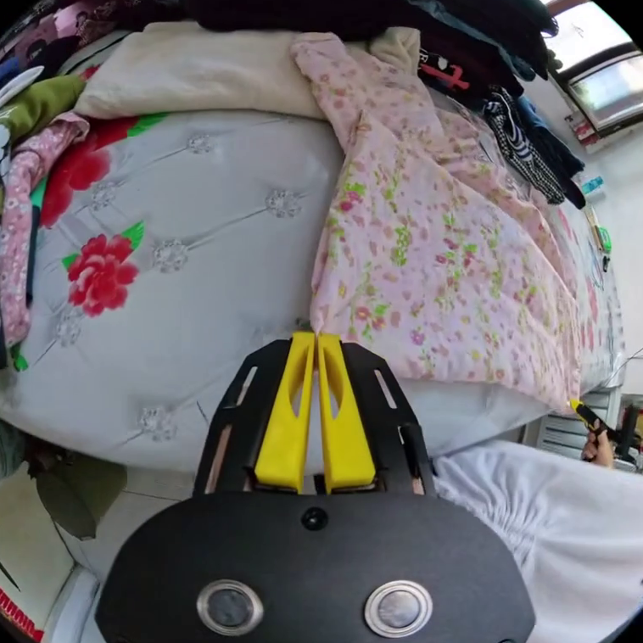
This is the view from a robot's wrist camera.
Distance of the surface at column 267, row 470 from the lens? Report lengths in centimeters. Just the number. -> 5.9
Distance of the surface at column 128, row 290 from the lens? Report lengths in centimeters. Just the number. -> 16.9
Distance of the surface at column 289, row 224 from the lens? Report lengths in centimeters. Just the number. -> 22.2
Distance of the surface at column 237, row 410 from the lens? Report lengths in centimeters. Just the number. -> 7.6
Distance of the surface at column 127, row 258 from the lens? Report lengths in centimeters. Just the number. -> 17.1
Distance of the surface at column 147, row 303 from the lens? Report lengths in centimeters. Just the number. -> 17.3
